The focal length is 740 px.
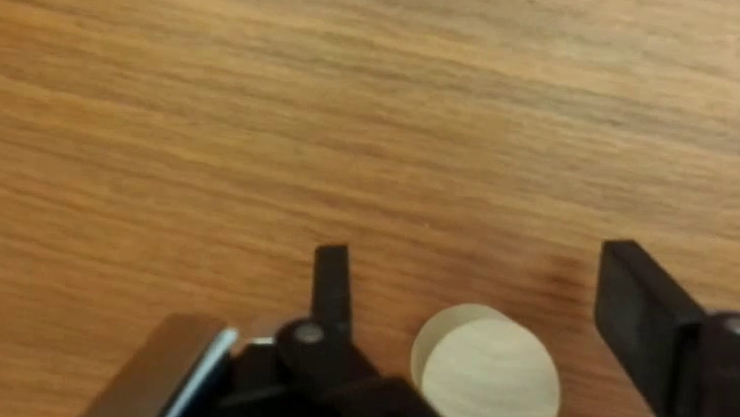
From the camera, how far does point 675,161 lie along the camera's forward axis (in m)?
0.19

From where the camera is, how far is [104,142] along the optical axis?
0.631 ft

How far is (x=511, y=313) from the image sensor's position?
190 millimetres

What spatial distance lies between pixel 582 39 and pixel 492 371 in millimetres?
89

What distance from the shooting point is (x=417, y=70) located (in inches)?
7.53

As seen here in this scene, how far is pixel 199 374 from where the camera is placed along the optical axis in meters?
0.11

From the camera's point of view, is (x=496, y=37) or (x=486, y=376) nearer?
(x=486, y=376)

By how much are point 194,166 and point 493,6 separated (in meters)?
0.09

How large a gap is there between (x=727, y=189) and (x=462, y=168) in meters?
0.07

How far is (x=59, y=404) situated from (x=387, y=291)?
90mm

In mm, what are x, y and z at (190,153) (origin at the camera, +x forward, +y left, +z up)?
(192, 47, 14)

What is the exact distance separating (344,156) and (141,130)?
53 mm

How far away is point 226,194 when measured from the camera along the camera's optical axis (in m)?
0.19

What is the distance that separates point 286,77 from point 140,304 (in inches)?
2.75

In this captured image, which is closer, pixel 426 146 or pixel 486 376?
pixel 486 376

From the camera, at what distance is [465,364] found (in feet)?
0.51

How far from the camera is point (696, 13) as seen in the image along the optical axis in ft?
0.62

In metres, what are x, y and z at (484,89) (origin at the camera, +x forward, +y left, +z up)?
(0.191, -0.029, 0.030)

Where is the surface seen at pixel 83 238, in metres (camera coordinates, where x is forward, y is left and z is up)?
(0.192, 0.074, -0.008)

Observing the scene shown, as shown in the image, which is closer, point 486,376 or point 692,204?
point 486,376

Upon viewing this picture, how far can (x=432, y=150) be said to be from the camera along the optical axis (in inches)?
7.52
